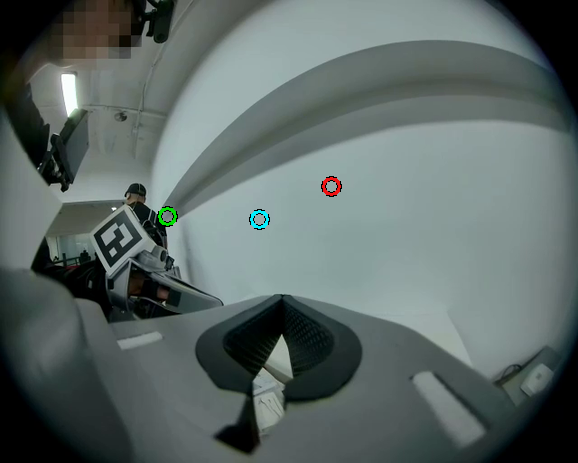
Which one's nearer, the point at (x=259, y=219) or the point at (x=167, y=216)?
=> the point at (x=259, y=219)
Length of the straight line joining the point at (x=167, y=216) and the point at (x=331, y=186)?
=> about 244.2 cm
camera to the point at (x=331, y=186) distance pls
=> about 41.1 cm
